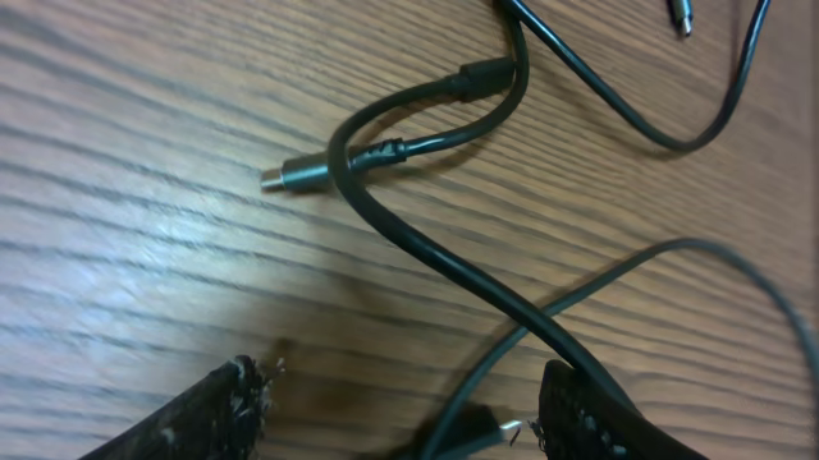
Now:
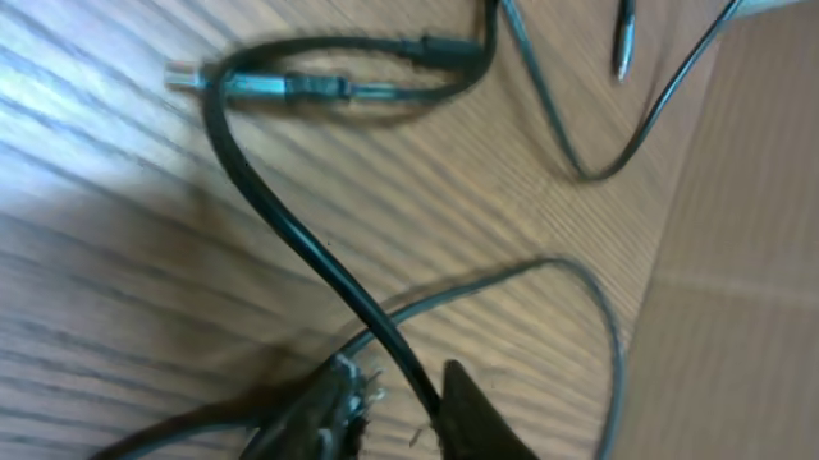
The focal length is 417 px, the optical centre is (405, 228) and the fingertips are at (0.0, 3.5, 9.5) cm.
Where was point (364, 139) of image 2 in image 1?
[434, 183]
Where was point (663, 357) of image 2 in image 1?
out of view
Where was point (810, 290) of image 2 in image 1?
out of view
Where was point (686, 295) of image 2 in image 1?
out of view
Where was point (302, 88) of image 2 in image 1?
[363, 158]
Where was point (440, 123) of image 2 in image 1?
[504, 141]
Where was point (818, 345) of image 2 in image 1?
out of view
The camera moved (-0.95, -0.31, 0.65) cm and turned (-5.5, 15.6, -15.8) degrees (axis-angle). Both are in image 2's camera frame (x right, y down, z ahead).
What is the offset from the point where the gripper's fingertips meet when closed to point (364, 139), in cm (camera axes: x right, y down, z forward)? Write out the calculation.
Match in image 1: (434, 183)
Lens distortion: small
With the camera's turn undone = (434, 183) rotated by (5.5, -15.6, 15.8) degrees = (338, 135)
Shift in x = 338 - 364 = -26 px
Pixels from centre = 338 - 405 = -67 px
Depth = (focal length * move right - pixels from centre * move ahead) / shift = (417 * (-0.95) - (-67) * 0.65) / (-26) = (-396.15 - (-43.55)) / (-26) = -352.6 / (-26) = 13.6 cm
Right of the camera = (x - centre x) * depth / focal length = (364 - 405) * 13.6 / 417 = -1.3 cm
Down from the camera = (y - centre y) * depth / focal length = (139 - 228) * 13.6 / 417 = -2.9 cm
Offset = (right, down, depth) - fingertips = (-1.3, -2.9, 13.6) - (0.0, 3.5, 9.5) = (-1.3, -6.4, 4.1) cm
Between the fingers? no
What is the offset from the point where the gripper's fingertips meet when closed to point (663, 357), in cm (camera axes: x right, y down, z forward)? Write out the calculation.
Match in image 1: out of view, so can't triangulate
Depth: about 23.6 cm
Right of the camera: about 14.8 cm
Down from the camera: about 7.4 cm
Offset = (right, down, depth) - fingertips = (14.8, 7.4, 23.6) - (0.0, 3.5, 9.5) = (14.8, 3.9, 14.1) cm
Between the fingers? no
